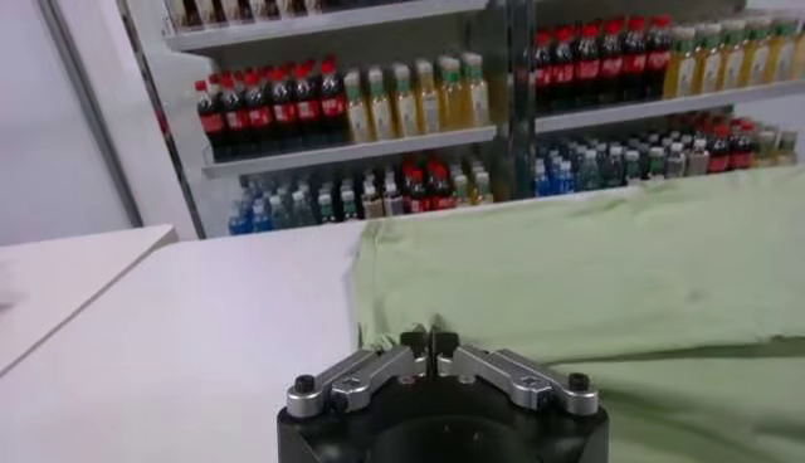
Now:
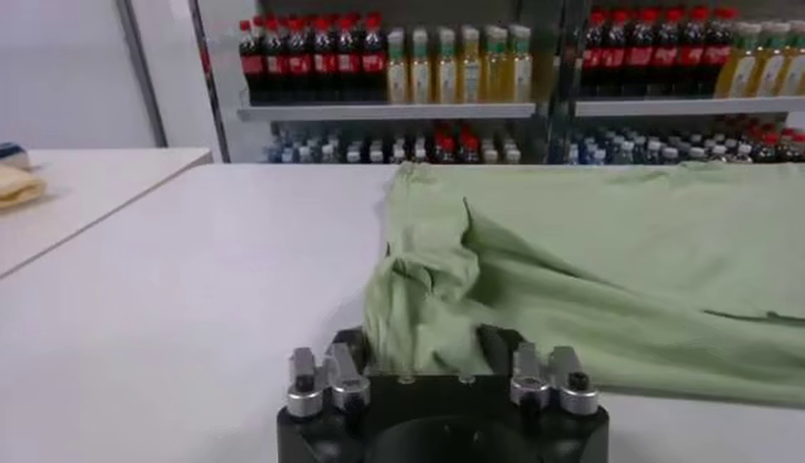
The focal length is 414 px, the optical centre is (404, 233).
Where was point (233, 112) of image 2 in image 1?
[198, 171]
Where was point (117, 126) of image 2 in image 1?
[82, 196]
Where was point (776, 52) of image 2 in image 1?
[713, 51]
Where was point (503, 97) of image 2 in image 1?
[464, 123]
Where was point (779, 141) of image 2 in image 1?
[730, 132]
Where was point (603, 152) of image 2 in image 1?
[568, 164]
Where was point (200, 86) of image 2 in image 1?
[162, 149]
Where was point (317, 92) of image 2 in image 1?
[281, 141]
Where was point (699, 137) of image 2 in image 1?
[657, 137]
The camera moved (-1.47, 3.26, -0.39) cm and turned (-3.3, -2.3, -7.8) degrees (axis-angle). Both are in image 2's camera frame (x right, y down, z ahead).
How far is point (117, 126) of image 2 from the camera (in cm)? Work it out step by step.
In image 1: (82, 196)
Lens distortion: small
Corrected for the turn = (82, 196) rotated by (3.3, 2.3, 7.8) degrees = (114, 132)
Shift in y = 132 - 126 = 6 px, too small to triangulate
Depth by eye ≈ 193.4 cm
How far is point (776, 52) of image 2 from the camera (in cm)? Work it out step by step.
In image 1: (713, 51)
Lens distortion: small
Corrected for the turn = (713, 51) rotated by (3.3, 2.3, 7.8) degrees = (773, 63)
Shift in y = 63 - 52 = 11 px
Pixels from centre = 63 - 233 = -170 px
Depth = (focal length · move down - pixels from centre · move ahead) / shift = (414 · 3.26 - (-170) · (-0.39)) / 11 = (1349.64 - 66.3) / 11 = 1283.34 / 11 = 116.7 cm
